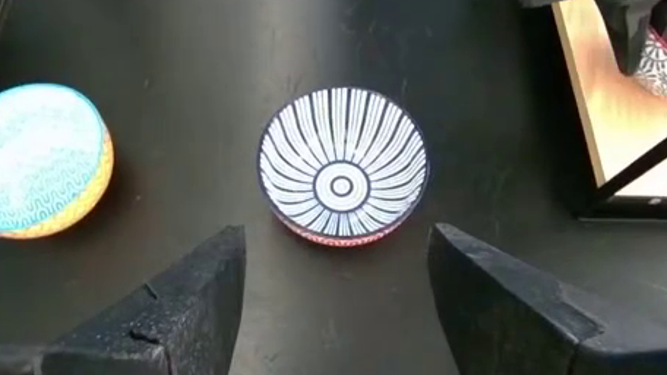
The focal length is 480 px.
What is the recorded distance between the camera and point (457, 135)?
40.9 cm

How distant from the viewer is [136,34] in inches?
17.52

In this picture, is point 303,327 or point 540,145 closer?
point 303,327

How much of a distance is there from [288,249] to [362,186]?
7.5 centimetres

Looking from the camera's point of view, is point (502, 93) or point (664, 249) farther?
point (502, 93)

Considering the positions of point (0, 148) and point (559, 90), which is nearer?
point (0, 148)

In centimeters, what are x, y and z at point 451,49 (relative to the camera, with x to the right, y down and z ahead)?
(10.9, -12.9, 44.6)

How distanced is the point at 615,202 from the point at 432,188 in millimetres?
127

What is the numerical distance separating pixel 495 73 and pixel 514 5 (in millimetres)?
89

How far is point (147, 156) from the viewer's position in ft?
1.283

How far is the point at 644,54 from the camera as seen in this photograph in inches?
13.06

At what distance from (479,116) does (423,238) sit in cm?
12.4

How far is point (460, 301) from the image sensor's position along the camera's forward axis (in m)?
0.092

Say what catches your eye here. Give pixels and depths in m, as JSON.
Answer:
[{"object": "blue-grey radial bowl", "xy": [343, 179], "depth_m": 0.378}, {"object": "light-blue bowl", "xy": [21, 161], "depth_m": 0.358}]

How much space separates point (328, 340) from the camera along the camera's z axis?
337mm

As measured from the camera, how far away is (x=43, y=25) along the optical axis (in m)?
0.448

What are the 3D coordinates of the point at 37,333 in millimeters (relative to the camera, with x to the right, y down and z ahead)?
(-214, 105, 330)

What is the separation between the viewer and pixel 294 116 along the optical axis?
0.352m
